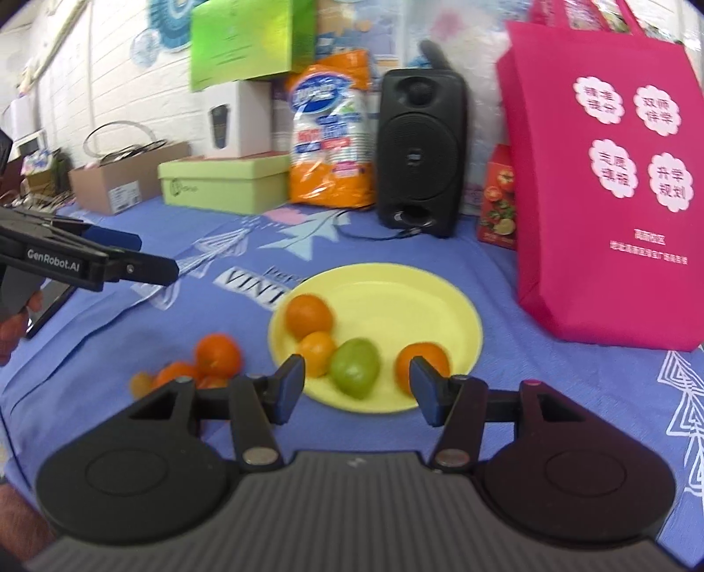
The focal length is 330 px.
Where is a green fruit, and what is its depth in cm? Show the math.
Pixel: (355, 364)
Opposite edges: (343, 392), (367, 339)
Apparent size = √((367 − 343)² + (392 − 339)²) = 58 px
True size ≈ 4.3 cm
Depth = focal length × true size / apparent size = 330 × 4.3 / 58 = 24.5 cm
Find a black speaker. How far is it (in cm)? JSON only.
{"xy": [423, 108], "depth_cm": 37.1}
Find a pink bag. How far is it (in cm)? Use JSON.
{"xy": [605, 112], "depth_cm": 26.5}
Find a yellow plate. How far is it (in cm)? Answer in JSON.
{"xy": [397, 306], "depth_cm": 32.7}
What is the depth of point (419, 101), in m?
0.376
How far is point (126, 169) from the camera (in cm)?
58.3
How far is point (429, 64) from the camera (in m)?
0.401
